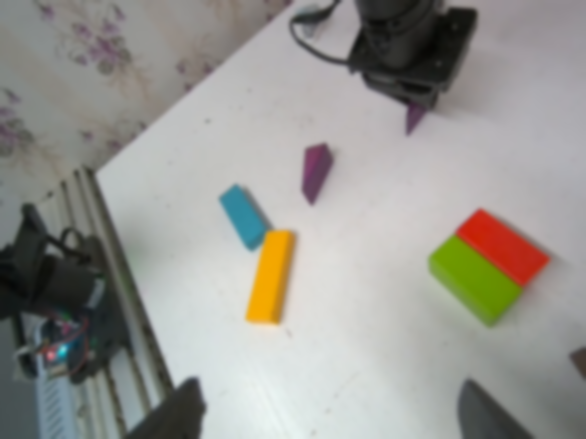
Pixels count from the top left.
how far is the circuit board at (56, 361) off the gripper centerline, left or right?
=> 0.296 m to the left.
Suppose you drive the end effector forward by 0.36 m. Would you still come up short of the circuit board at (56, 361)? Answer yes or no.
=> No.
